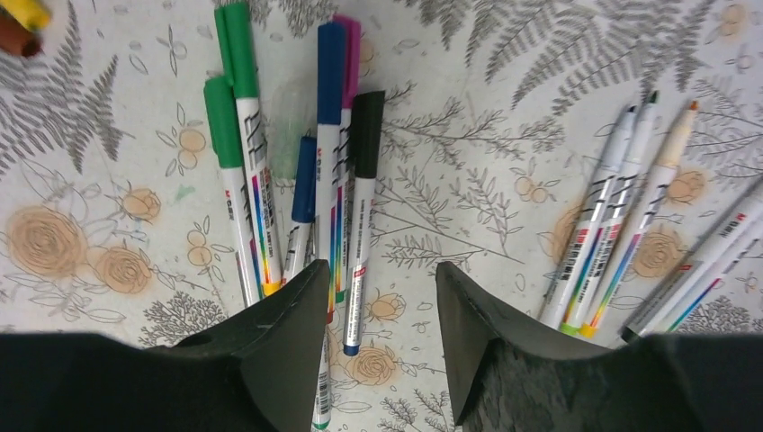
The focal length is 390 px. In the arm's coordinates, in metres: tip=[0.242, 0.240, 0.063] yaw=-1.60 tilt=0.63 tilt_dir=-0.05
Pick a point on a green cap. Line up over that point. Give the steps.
Green cap: at (231, 33)
Where the gripper would land: (382, 228)
Error right in the picture ≈ -0.066 m
Error up in the picture ≈ 0.093 m
Picture right, in the arm's axes = (cos(yaw), sin(yaw)) = (cos(-1.60), sin(-1.60)) = (-0.029, -1.000)
Picture up, in the arm's axes = (-sin(yaw), cos(yaw)) = (1.000, -0.029)
Move = error right × picture right + error up × picture up = -0.066 × (-0.029, -1.000) + 0.093 × (1.000, -0.029) = (0.095, 0.063) m
Target = tip + move = (0.242, 0.240) + (0.095, 0.063) = (0.337, 0.303) m
Length of the move = √(0.095² + 0.063²) = 0.114 m
Already lined up (within 0.02 m)? 0.114 ≥ 0.02, so no
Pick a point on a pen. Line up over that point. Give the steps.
Pen: at (369, 101)
Where the gripper would land: (382, 228)
Error right in the picture ≈ -0.005 m
Error up in the picture ≈ 0.064 m
Picture right, in the arm's axes = (cos(yaw), sin(yaw)) = (cos(-1.60), sin(-1.60)) = (-0.029, -1.000)
Picture up, in the arm's axes = (-sin(yaw), cos(yaw)) = (1.000, -0.029)
Move = error right × picture right + error up × picture up = -0.005 × (-0.029, -1.000) + 0.064 × (1.000, -0.029) = (0.064, 0.003) m
Target = tip + move = (0.242, 0.240) + (0.064, 0.003) = (0.306, 0.243) m
Length of the move = √(0.064² + 0.003²) = 0.064 m
Already lined up (within 0.02 m)? 0.064 ≥ 0.02, so no
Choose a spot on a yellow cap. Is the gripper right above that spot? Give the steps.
Yellow cap: at (587, 328)
Where the gripper would land: (382, 228)
Error right in the picture ≈ 0.114 m
Error up in the picture ≈ -0.057 m
Picture right, in the arm's axes = (cos(yaw), sin(yaw)) = (cos(-1.60), sin(-1.60)) = (-0.029, -1.000)
Picture up, in the arm's axes = (-sin(yaw), cos(yaw)) = (1.000, -0.029)
Move = error right × picture right + error up × picture up = 0.114 × (-0.029, -1.000) + (-0.057) × (1.000, -0.029) = (-0.060, -0.112) m
Target = tip + move = (0.242, 0.240) + (-0.060, -0.112) = (0.182, 0.128) m
Length of the move = √((-0.060)² + (-0.112)²) = 0.127 m
Lined up (within 0.02 m)? 0.127 ≥ 0.02, so no
